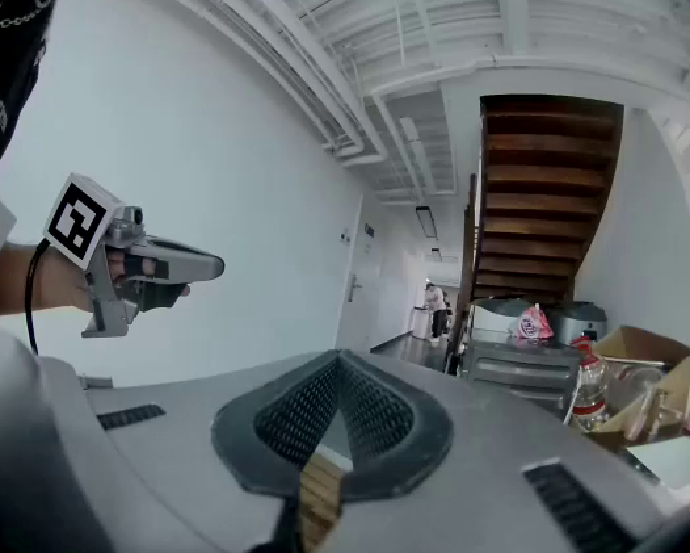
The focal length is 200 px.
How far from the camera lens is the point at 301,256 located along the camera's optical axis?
1595 millimetres

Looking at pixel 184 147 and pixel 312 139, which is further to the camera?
pixel 312 139

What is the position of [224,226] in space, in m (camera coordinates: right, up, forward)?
(-0.706, 0.282, 1.021)

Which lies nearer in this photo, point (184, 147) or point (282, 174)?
point (184, 147)

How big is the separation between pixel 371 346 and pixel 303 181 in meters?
2.695

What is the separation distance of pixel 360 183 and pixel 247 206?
5.169 feet

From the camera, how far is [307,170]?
1510 millimetres

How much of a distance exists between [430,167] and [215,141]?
7.511ft

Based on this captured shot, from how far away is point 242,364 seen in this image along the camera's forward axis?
1226 millimetres

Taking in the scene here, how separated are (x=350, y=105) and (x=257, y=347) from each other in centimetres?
189.6

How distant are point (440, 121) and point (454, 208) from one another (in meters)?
1.832

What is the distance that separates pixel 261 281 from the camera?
4.274 feet

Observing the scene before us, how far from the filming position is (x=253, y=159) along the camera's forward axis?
1.088 metres

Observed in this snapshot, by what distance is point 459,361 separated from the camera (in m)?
0.820

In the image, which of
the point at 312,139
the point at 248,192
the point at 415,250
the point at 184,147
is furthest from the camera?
the point at 415,250

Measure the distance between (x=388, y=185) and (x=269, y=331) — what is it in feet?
8.023

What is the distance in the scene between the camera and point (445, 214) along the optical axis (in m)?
3.245

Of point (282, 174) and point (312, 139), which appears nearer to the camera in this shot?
point (282, 174)

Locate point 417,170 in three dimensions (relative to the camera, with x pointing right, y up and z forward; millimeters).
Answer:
(914, 1290, 2150)

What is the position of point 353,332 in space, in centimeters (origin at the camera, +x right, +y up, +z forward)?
(11.3, -74.2, 257.3)

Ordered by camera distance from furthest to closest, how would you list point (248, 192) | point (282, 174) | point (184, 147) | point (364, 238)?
point (364, 238), point (282, 174), point (248, 192), point (184, 147)

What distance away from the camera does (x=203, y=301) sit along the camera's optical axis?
3.203 ft

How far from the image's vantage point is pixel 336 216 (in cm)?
194.2
